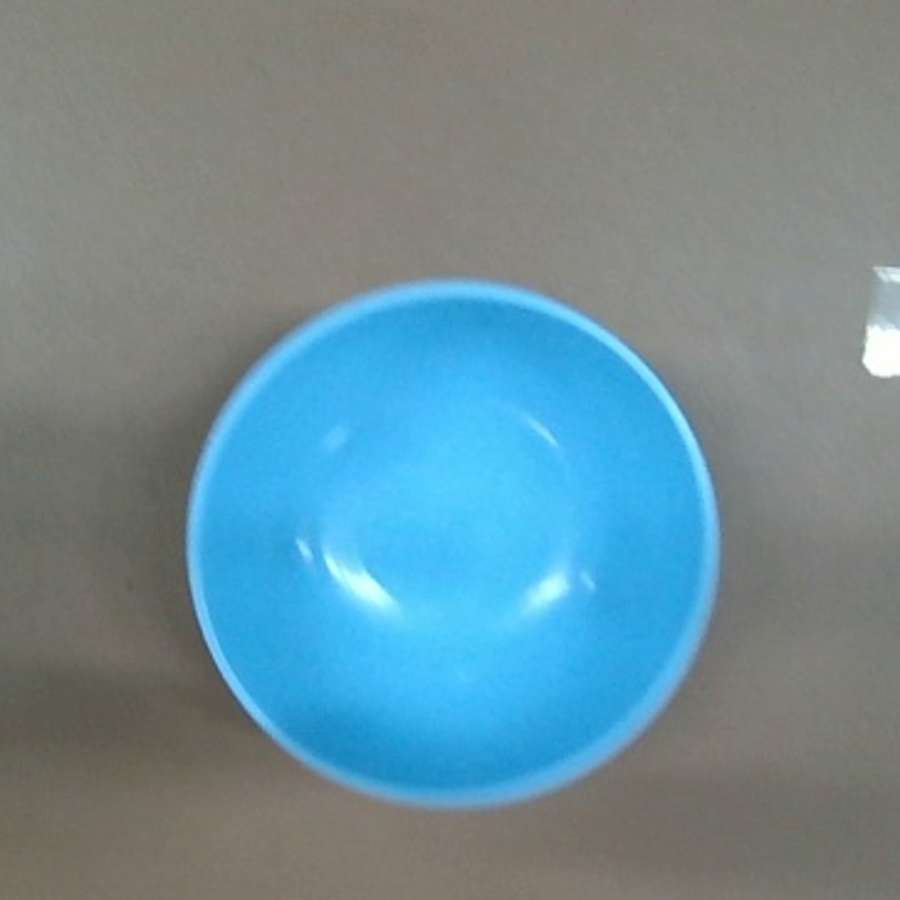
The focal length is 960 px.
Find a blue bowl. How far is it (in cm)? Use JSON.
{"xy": [451, 542], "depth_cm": 28.8}
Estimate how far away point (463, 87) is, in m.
0.272
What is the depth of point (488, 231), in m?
0.281
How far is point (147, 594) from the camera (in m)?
0.301
